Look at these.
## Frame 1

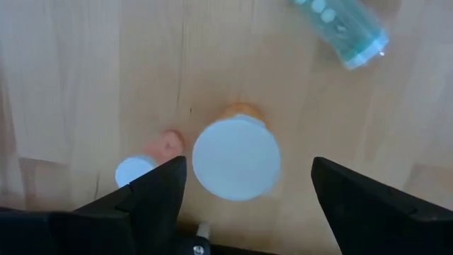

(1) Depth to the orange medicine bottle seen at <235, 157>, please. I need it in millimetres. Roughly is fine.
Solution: Approximately 117mm.
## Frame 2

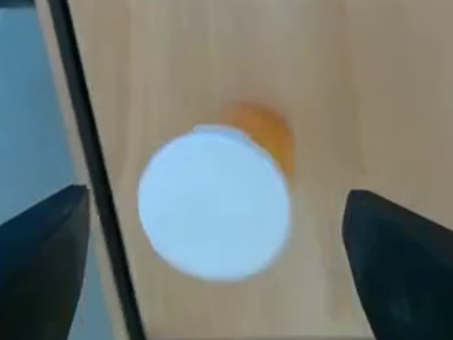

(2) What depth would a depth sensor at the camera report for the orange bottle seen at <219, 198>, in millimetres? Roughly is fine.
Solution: Approximately 151mm.
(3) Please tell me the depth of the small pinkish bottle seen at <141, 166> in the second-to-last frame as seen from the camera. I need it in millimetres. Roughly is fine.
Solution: Approximately 127mm.
